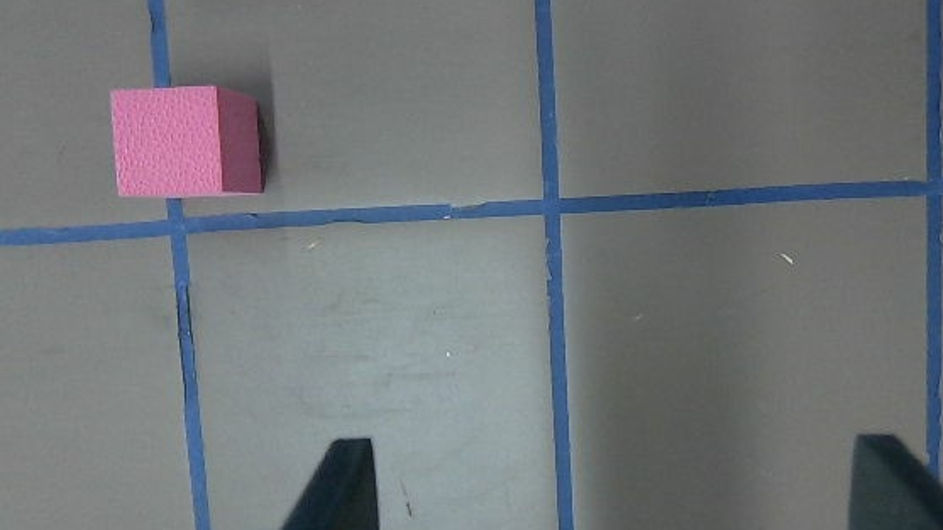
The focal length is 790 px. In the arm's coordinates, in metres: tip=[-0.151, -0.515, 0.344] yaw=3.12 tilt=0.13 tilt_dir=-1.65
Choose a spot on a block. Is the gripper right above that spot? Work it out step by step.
Block: pixel (187, 143)
Spot straight below the gripper: (583, 282)
Error right in the picture ≈ -0.219 m
Error up in the picture ≈ 0.085 m
Picture right, in the arm's axes = (cos(yaw), sin(yaw)) = (cos(3.12), sin(3.12)) = (-1.000, 0.022)
Picture up, in the arm's axes = (-sin(yaw), cos(yaw)) = (-0.022, -1.000)
Move = error right × picture right + error up × picture up = -0.219 × (-1.000, 0.022) + 0.085 × (-0.022, -1.000) = (0.217, -0.090) m
Goal = tip + move = (-0.151, -0.515) + (0.217, -0.090) = (0.066, -0.605) m
Length of the move = √(0.217² + (-0.090)²) = 0.235 m
Lined up (within 0.02 m)? 0.235 ≥ 0.02, so no
